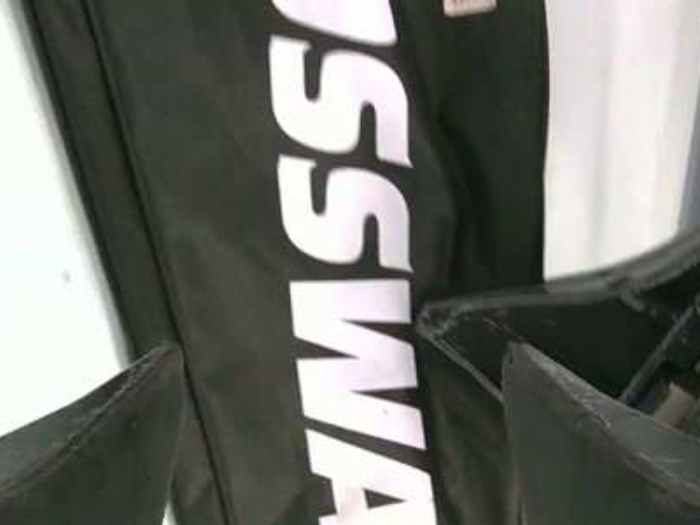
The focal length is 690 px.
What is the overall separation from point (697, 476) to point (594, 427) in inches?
0.79

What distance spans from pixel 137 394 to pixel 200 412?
125 mm

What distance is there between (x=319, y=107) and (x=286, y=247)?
0.06 m

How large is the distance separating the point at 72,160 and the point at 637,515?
201 millimetres

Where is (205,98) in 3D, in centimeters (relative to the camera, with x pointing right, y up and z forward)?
(-5.1, 5.8, 24.4)

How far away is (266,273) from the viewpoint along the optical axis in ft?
0.83

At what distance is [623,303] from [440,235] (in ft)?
0.30

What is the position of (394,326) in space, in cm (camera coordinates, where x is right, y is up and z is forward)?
(1.8, -2.6, 28.1)

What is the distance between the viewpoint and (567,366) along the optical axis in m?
0.24

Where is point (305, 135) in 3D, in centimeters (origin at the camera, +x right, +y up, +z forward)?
(-1.7, 4.8, 26.3)

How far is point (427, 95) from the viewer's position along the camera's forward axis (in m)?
0.30

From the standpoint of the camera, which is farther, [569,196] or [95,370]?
[569,196]

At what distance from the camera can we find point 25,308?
217 millimetres

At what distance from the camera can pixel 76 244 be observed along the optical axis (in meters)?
0.23

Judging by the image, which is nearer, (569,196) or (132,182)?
(132,182)

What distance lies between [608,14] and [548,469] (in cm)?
34.4

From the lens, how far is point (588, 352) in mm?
236

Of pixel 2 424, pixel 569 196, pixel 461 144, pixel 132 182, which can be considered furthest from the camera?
pixel 569 196

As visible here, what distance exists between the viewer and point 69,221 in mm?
225

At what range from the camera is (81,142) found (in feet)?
0.74

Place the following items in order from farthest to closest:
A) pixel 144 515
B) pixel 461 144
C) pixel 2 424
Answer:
1. pixel 461 144
2. pixel 2 424
3. pixel 144 515

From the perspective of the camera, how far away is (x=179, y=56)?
0.24 m

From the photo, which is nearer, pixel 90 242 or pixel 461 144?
pixel 90 242
